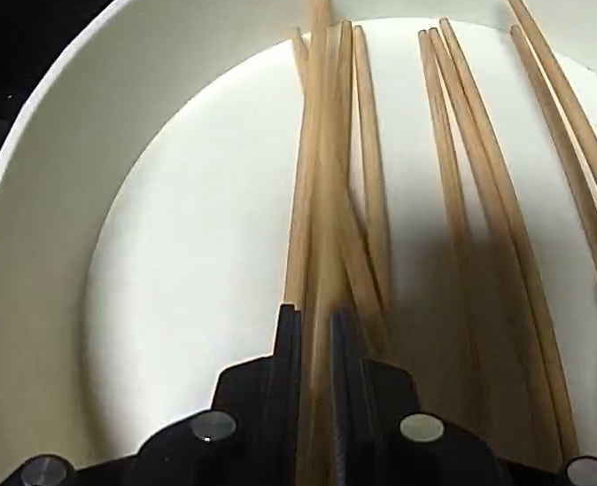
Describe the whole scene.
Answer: A robot gripper with two dark fingers reaches in from the bottom of the view over a round, pale container with a raised rim. Several thin wooden sticks, resembling chopsticks, lie in it, with a cluster near the middle and more toward the right. The area outside the rim at the upper left is dark.
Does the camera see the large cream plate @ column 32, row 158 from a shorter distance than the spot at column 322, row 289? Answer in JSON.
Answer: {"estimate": true}
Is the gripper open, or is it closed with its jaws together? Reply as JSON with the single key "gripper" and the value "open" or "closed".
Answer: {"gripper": "open"}
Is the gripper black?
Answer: Yes, it is black.
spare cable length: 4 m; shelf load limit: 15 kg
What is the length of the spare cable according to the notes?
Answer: The spare cable is 4 m long.
